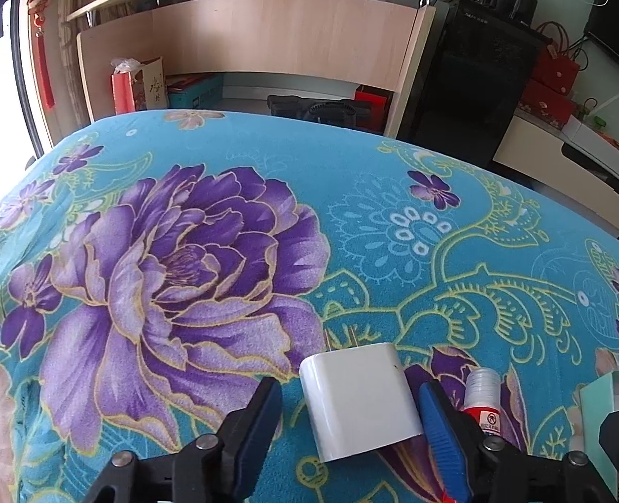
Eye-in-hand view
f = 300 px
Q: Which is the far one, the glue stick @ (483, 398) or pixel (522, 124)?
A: Pixel (522, 124) lies farther out.
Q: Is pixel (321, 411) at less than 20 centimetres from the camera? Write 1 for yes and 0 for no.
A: 1
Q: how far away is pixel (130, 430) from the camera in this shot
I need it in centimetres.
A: Roughly 10.3 centimetres from the viewpoint.
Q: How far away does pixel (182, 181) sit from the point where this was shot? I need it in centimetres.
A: 22.2 centimetres.
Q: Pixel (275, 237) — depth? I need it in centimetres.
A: Approximately 18.7 centimetres.
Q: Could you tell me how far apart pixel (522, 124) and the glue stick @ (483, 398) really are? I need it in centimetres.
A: Approximately 121.0 centimetres.
